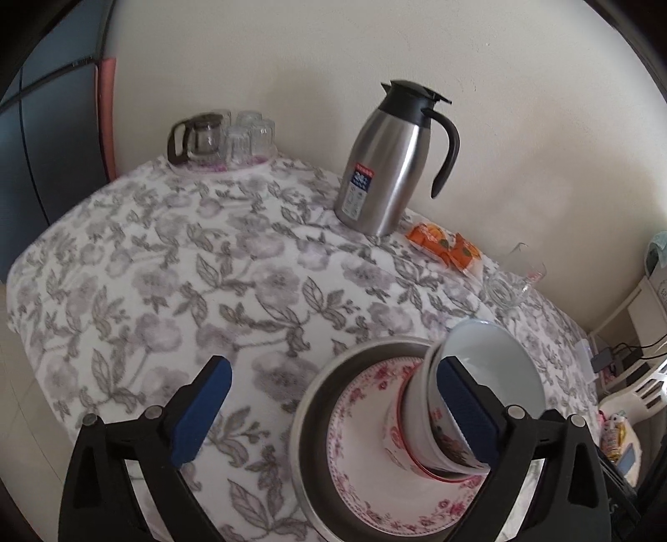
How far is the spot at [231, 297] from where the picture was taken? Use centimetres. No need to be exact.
30 cm.

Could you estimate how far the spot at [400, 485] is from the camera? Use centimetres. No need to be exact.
17 cm.

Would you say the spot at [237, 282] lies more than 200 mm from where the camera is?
Yes.

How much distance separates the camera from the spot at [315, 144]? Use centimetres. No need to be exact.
57 cm.

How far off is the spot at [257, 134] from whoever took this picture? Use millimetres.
480 mm.

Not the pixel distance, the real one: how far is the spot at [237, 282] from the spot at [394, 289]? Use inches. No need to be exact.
9 in.

